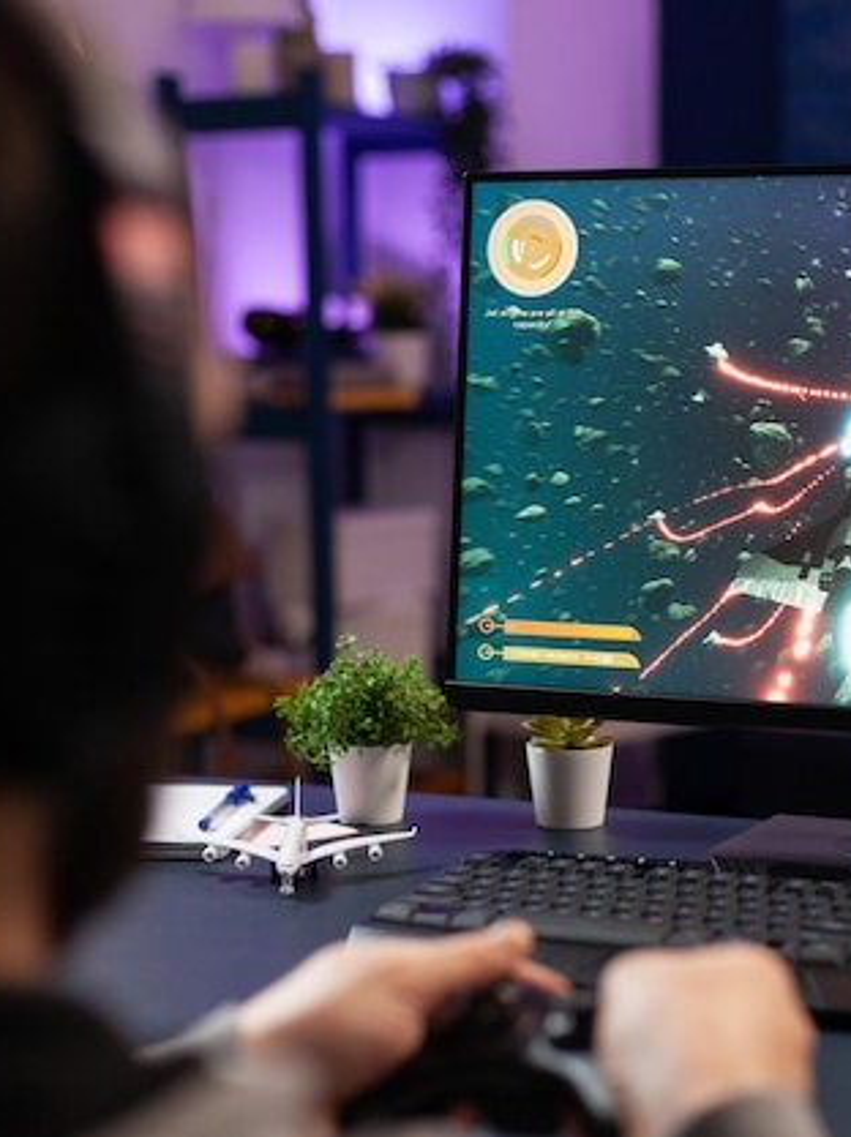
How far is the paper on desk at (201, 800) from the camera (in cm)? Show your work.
Edges: (150, 801), (288, 801)
Actual size across the view ≈ 10.4 cm
Size in pixels = 288 − 150 = 138 px
Focal length ≈ 2130 px
Distance = focal length × actual size / size in pixels = 2130 × 10.4 / 138 = 160.5 cm
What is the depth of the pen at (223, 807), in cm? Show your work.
Edges: (196, 825), (252, 788)
Actual size across the view ≈ 5.0 cm
Size in pixels = √((252 − 196)² + (825 − 788)²) = 67 px
Distance = focal length × actual size / size in pixels = 2130 × 5.0 / 67 = 159.0 cm
